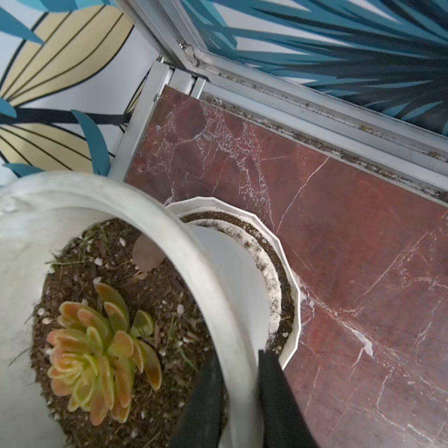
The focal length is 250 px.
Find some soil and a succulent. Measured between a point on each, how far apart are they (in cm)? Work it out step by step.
Soil: pixel (157, 293), depth ≈ 11.4 cm
Succulent: pixel (100, 352), depth ≈ 11.4 cm
Offset across the image ≈ 3.6 cm
Depth offset = 11.4 − 11.4 = 0.0 cm
Total distance = √(offset across the image² + depth offset²) = √(3.6² + 0.0²) = 3.6 cm
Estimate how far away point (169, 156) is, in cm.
25.0
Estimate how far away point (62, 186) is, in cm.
9.4
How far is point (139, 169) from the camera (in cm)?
25.9
